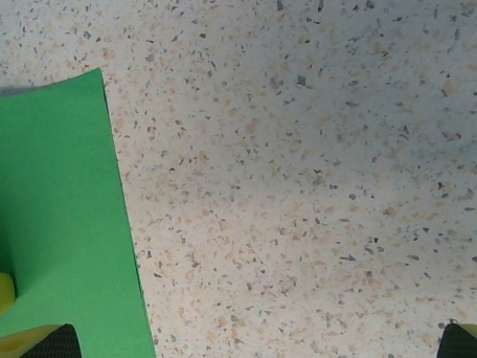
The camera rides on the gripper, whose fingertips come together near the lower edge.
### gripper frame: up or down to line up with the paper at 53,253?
down

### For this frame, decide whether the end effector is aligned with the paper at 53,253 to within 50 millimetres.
no

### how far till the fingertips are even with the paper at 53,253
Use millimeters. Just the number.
106

